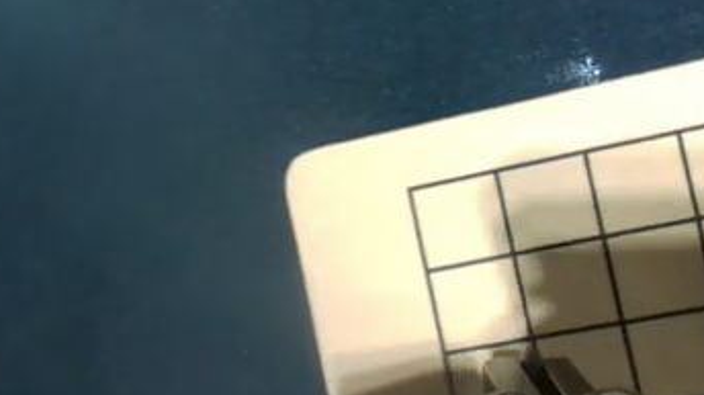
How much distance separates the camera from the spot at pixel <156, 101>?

26.7 centimeters

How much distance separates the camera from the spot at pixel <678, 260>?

23.6 centimeters

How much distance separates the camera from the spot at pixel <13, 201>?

27.9 centimeters

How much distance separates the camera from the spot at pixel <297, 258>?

26.0 centimeters

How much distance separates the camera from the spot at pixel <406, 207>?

25.1 centimeters

